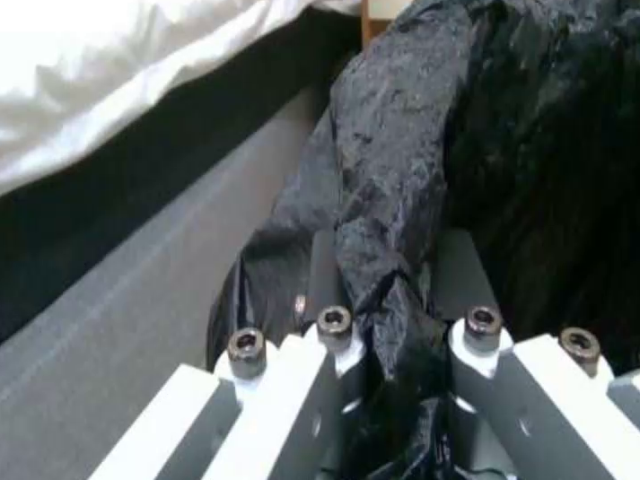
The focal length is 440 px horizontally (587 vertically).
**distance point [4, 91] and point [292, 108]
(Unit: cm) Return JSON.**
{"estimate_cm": 54.4}

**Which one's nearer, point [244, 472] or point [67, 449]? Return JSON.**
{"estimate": "point [244, 472]"}

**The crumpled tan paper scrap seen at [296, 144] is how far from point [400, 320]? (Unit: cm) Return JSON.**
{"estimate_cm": null}

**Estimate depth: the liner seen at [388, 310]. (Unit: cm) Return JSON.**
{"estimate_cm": 10.1}

